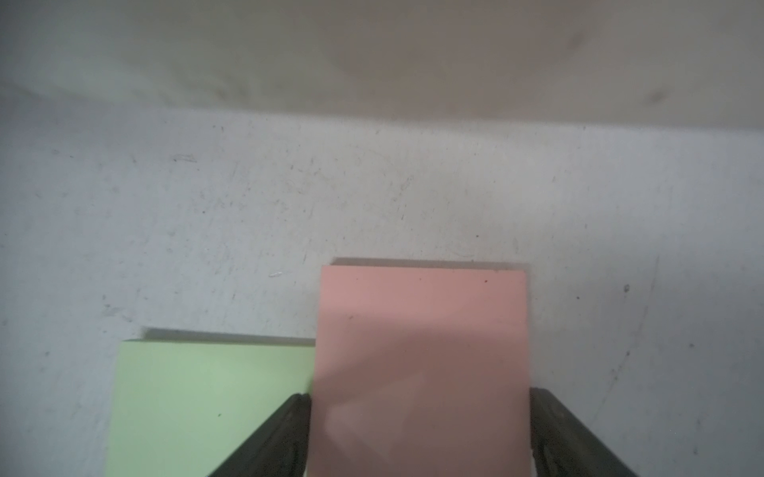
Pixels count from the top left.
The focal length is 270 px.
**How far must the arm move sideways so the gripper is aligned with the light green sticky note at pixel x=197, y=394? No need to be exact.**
0.08 m to the left.

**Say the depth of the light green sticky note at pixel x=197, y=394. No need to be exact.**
0.10 m.

